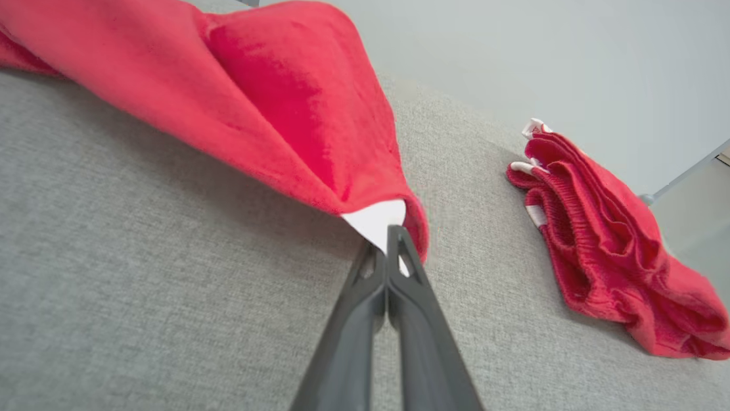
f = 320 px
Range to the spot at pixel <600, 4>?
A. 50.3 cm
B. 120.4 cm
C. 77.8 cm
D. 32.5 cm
A
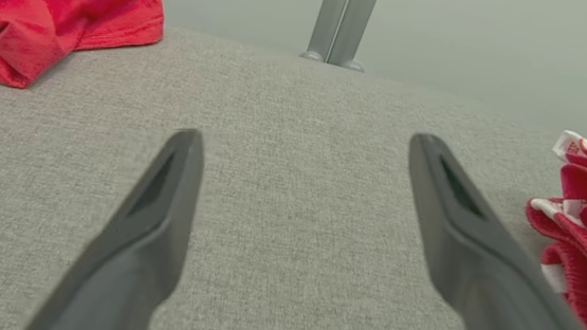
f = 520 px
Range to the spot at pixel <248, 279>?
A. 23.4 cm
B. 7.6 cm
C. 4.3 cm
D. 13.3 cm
A
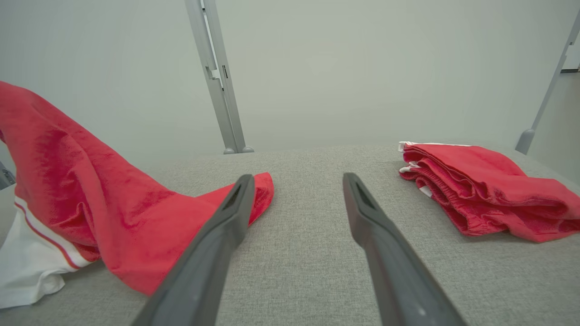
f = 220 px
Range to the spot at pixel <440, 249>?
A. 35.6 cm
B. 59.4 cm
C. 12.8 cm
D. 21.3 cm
D
